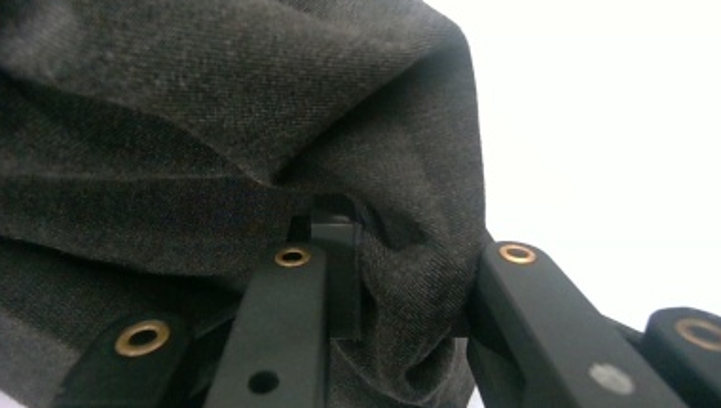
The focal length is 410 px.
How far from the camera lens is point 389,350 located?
0.277 feet

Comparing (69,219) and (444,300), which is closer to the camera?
(444,300)

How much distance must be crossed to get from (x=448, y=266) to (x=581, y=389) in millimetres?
30

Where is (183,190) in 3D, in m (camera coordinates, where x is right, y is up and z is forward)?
(-0.042, 0.003, 0.096)

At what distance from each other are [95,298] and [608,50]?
238 mm

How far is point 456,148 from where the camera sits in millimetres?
76

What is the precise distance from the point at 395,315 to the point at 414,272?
0.01m

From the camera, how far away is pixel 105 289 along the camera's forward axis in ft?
0.36

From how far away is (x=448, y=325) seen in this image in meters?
0.08

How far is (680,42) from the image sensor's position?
19.9 cm

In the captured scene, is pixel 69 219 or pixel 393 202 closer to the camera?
pixel 393 202

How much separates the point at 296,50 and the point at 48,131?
0.07 meters

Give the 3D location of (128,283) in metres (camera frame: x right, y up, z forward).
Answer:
(-0.066, -0.023, 0.115)

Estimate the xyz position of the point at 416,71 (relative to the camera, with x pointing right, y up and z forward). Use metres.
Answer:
(0.010, 0.024, 0.074)

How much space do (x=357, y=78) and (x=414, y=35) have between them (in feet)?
0.04

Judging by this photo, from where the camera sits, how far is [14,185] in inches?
3.83

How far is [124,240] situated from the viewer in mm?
103

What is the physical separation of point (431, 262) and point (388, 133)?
0.03m

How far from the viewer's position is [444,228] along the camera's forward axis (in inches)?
2.98

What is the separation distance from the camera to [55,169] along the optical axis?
3.76 inches

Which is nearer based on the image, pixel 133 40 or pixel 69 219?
pixel 133 40
